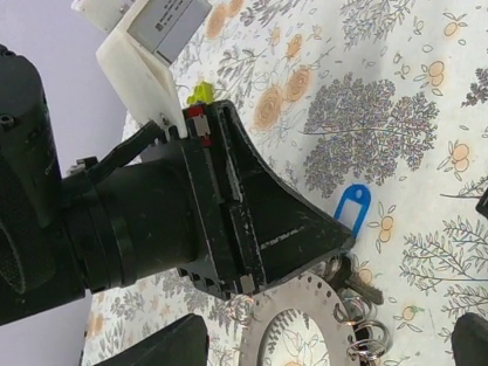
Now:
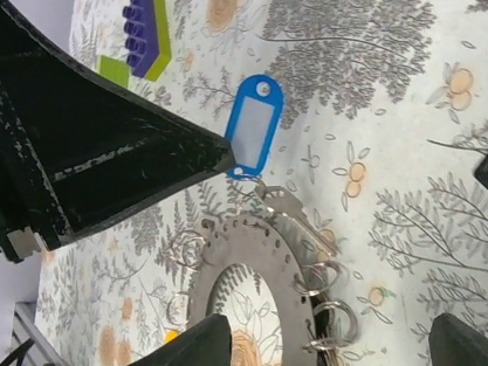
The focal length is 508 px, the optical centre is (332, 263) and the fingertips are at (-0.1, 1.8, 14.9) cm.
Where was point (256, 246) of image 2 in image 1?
[301, 291]
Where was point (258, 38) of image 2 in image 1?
[299, 133]
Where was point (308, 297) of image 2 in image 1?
[349, 323]
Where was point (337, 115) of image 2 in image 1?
[368, 183]
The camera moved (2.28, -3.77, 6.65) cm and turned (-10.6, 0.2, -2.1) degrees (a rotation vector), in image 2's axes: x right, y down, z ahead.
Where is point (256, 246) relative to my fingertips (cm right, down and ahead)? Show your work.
Match in image 1: (301, 291)
Lens distortion: small
With the camera's turn undone = (301, 291) rotated by (10.6, -0.2, 2.1) degrees = (300, 195)
Shift in y = 195 - 246 = -51 px
Pixels from centre = 195 - 263 = -68 px
Depth = (focal length × move down - pixels from centre × move ahead) / shift = (508 × (-3.77) - (-68) × 6.65) / (-51) = (-1915.16 - (-452.2)) / (-51) = -1462.96 / (-51) = 28.7 cm
Right of the camera = (x - centre x) × depth / focal length = (256 - 332) × 28.7 / 508 = -4.3 cm
Down from the camera = (y - centre y) × depth / focal length = (246 - 263) × 28.7 / 508 = -1.0 cm
Offset = (right, down, depth) - fingertips = (-4.3, -1.0, 28.7) - (-0.1, 1.8, 14.9) = (-4.2, -2.8, 13.8) cm
Between the fingers? no
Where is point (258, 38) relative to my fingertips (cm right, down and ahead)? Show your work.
Match in image 1: (299, 133)
Lens distortion: small
With the camera's turn undone = (299, 133) rotated by (10.6, -0.2, 2.1) degrees = (302, 25)
Shift in x = 302 - 258 = 44 px
Pixels from centre = 302 - 332 = -30 px
Depth = (focal length × move right - pixels from centre × move ahead) / shift = (508 × 2.28 - (-30) × 6.65) / 44 = (1158.24 - (-199.5)) / 44 = 1357.74 / 44 = 30.9 cm
Right of the camera ≈ -4.6 cm
Down from the camera ≈ -13.8 cm
Offset = (right, down, depth) - fingertips = (-4.6, -13.8, 30.9) - (-0.1, 1.8, 14.9) = (-4.5, -15.6, 16.0) cm
Between the fingers? no
